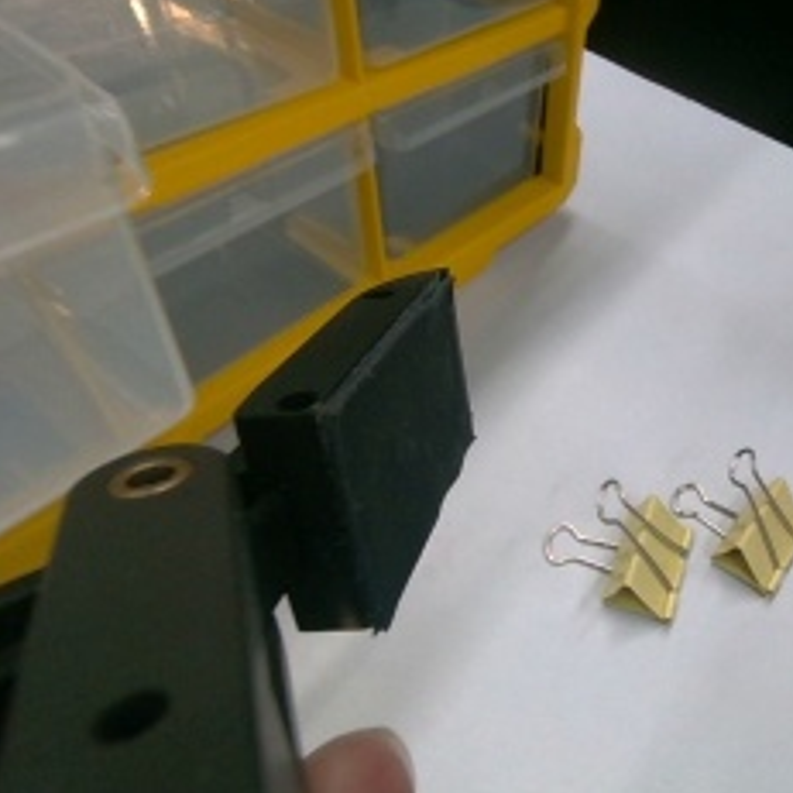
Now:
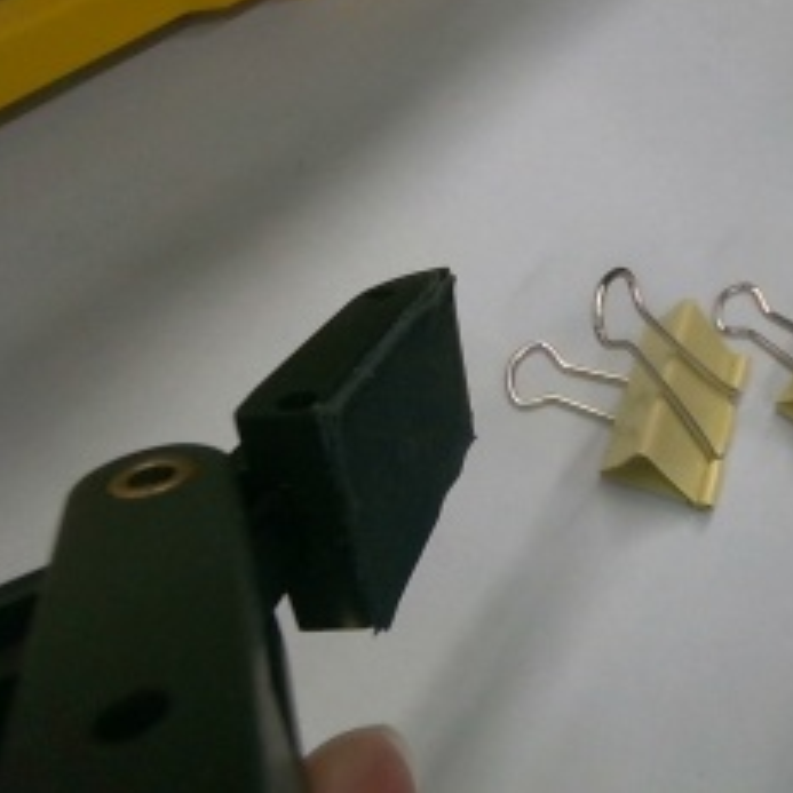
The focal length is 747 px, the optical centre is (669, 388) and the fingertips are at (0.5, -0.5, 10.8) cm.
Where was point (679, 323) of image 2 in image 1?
[647, 509]
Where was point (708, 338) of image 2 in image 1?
[667, 517]
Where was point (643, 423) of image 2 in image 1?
[627, 568]
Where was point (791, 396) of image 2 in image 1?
[718, 551]
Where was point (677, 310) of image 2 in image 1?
[647, 502]
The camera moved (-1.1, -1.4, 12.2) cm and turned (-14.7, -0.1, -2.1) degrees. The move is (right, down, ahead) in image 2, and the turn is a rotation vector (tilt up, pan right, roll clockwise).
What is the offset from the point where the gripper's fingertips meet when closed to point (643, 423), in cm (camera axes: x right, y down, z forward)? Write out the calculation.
Same point in image 1: (627, 568)
Lens distortion: small
Without the rotation = (627, 568) rotated by (14.7, 0.1, 2.1) degrees = (627, 371)
Parallax in y = 371 - 423 = -52 px
Pixels from centre = 371 - 388 = -17 px
Depth = (focal length × move down - pixels from centre × move ahead) / parallax = (747 × (-1.4) - (-17) × 12.2) / (-52) = (-1045.8 - (-207.4)) / (-52) = -838.4 / (-52) = 16.1 cm
Right of the camera = (x - centre x) × depth / focal length = (643 - 669) × 16.1 / 747 = -0.6 cm
Down from the camera = (y - centre y) × depth / focal length = (423 - 388) × 16.1 / 747 = 0.8 cm
Offset = (right, down, depth) - fingertips = (-0.6, 0.8, 16.1) - (0.5, -0.5, 10.8) = (-1.1, 1.3, 5.3) cm
Between the fingers? no
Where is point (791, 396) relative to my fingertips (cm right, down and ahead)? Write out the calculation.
Same point in image 1: (718, 551)
Lens distortion: small
Without the rotation = (718, 551) rotated by (14.7, 0.1, 2.1) degrees = (716, 359)
Parallax in x = 716 - 791 = -75 px
Pixels from centre = 716 - 669 = 47 px
Depth = (focal length × move right - pixels from centre × move ahead) / parallax = (747 × (-1.1) - 47 × 12.2) / (-75) = (-821.7 - 573.4) / (-75) = -1395.1 / (-75) = 18.6 cm
Right of the camera = (x - centre x) × depth / focal length = (791 - 669) × 18.6 / 747 = 3.0 cm
Down from the camera = (y - centre y) × depth / focal length = (396 - 388) × 18.6 / 747 = 0.2 cm
Offset = (right, down, depth) - fingertips = (3.0, 0.2, 18.6) - (0.5, -0.5, 10.8) = (2.5, 0.7, 7.8) cm
Between the fingers? no
